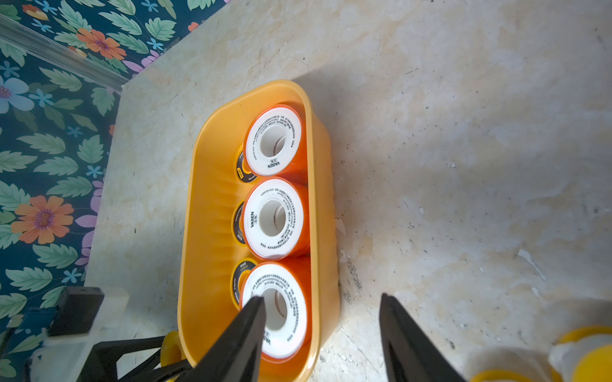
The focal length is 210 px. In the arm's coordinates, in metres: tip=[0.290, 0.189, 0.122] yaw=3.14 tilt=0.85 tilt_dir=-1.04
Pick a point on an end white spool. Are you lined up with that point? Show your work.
End white spool: at (271, 283)
Spot straight below the gripper: (378, 277)
Error right in the picture ≈ -0.073 m
Error up in the picture ≈ -0.003 m
Picture right, in the arm's axes = (cos(yaw), sin(yaw)) = (cos(3.14), sin(3.14)) = (-1.000, 0.002)
Picture up, in the arm's axes = (-sin(yaw), cos(yaw)) = (-0.002, -1.000)
Move = error right × picture right + error up × picture up = -0.073 × (-1.000, 0.002) + (-0.003) × (-0.002, -1.000) = (0.073, 0.003) m
New position = tip + move = (0.290, 0.189) + (0.073, 0.003) = (0.363, 0.192) m
Distance to move = √(0.073² + 0.003²) = 0.073 m
Lined up (within 0.02 m)? 0.073 ≥ 0.02, so no
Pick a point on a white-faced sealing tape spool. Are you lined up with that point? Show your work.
White-faced sealing tape spool: at (275, 211)
Spot straight below the gripper: (378, 277)
Error right in the picture ≈ -0.079 m
Error up in the picture ≈ 0.054 m
Picture right, in the arm's axes = (cos(yaw), sin(yaw)) = (cos(3.14), sin(3.14)) = (-1.000, 0.002)
Picture up, in the arm's axes = (-sin(yaw), cos(yaw)) = (-0.002, -1.000)
Move = error right × picture right + error up × picture up = -0.079 × (-1.000, 0.002) + 0.054 × (-0.002, -1.000) = (0.079, -0.054) m
New position = tip + move = (0.290, 0.189) + (0.079, -0.054) = (0.369, 0.135) m
Distance to move = √(0.079² + (-0.054)²) = 0.096 m
Lined up (within 0.02 m)? 0.096 ≥ 0.02, so no
